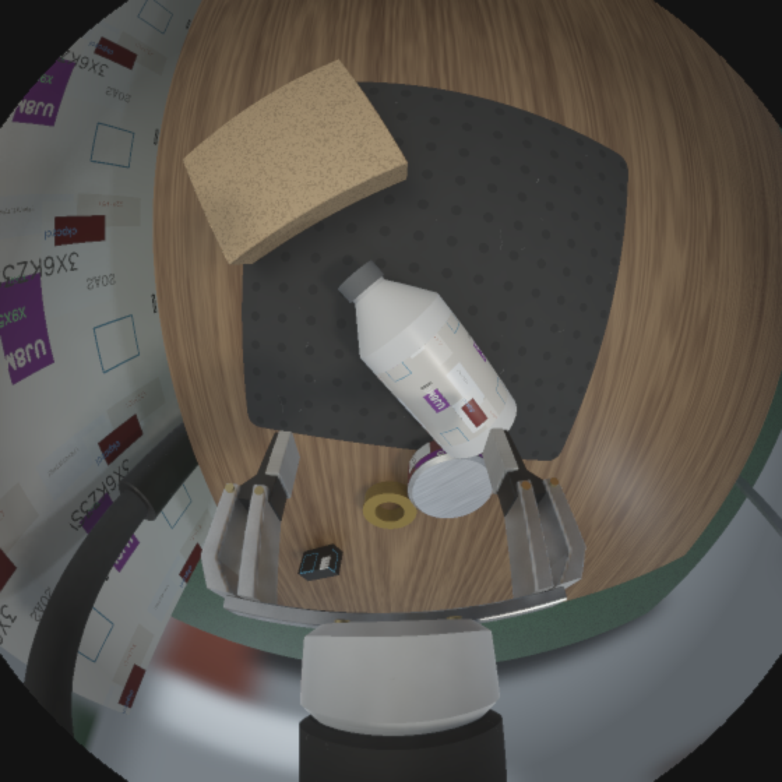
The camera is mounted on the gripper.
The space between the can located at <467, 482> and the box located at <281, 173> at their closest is 9 inches.
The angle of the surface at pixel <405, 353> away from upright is 84 deg.
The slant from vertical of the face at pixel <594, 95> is 90 deg.
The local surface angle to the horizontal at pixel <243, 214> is 0 deg.
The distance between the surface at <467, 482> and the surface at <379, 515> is 4 inches.
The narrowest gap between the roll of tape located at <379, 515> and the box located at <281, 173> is 10 inches.
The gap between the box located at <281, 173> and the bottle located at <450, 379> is 2 inches.
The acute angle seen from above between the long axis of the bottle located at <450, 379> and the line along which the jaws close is 50 deg.
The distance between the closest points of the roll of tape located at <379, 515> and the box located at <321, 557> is 4 inches.
